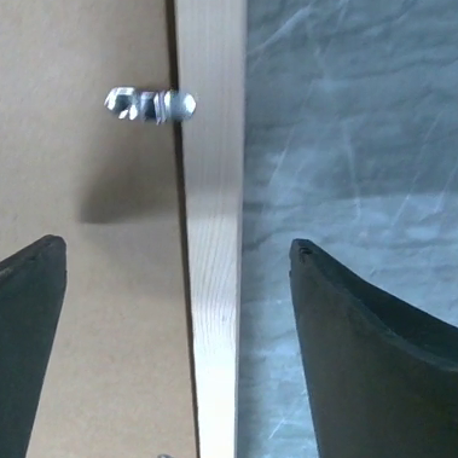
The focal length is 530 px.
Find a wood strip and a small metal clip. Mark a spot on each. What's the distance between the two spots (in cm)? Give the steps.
Wood strip: at (219, 9), depth ≈ 13.2 cm
Small metal clip: at (155, 106), depth ≈ 14.8 cm
Difference across the image ≈ 2.8 cm
Depth difference = 14.8 - 13.2 = 1.6 cm
Straight-line distance = √(difference across the image² + depth difference²) = √(2.8² + 1.6²) = 3.2 cm
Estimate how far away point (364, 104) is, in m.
0.146
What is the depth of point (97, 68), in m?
0.146
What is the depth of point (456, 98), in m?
0.141
